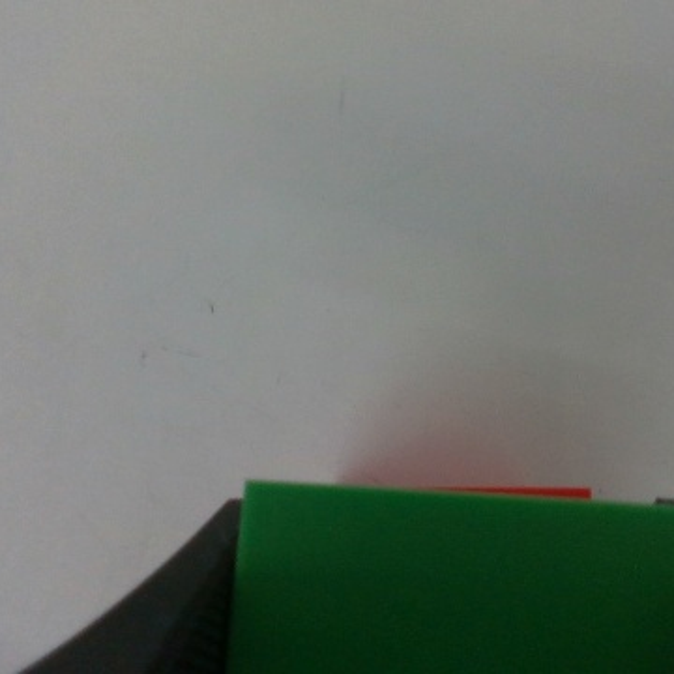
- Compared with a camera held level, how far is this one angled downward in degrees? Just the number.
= 77
